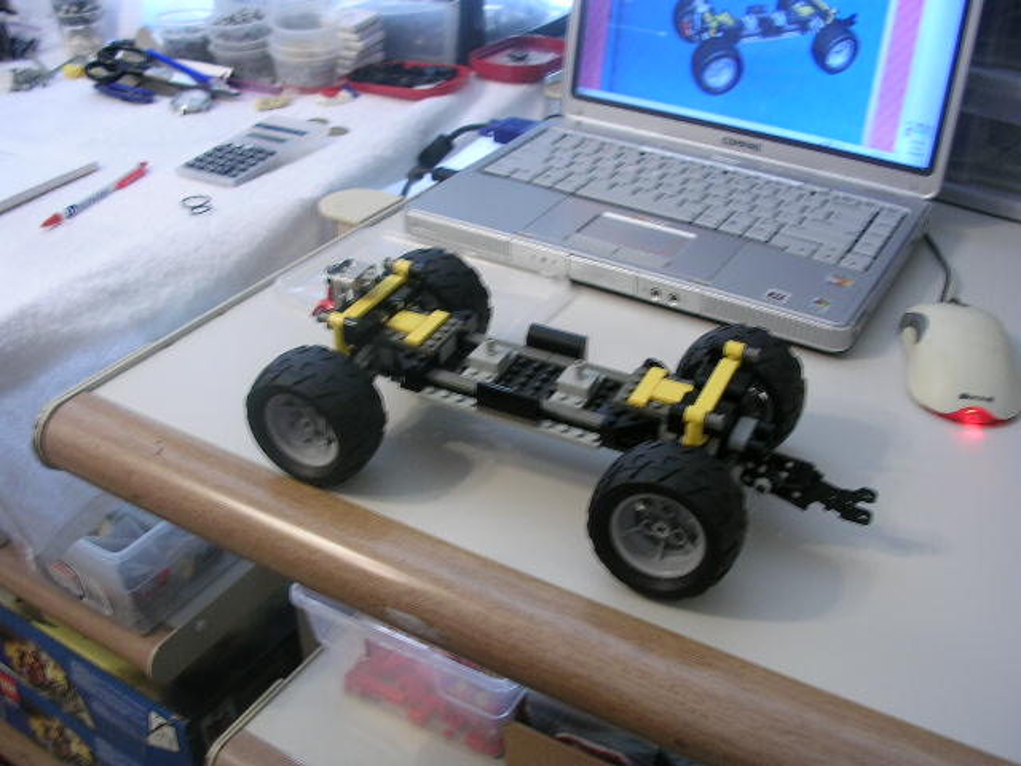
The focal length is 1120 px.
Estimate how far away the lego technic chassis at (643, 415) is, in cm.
57.7
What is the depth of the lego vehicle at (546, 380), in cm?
57.7
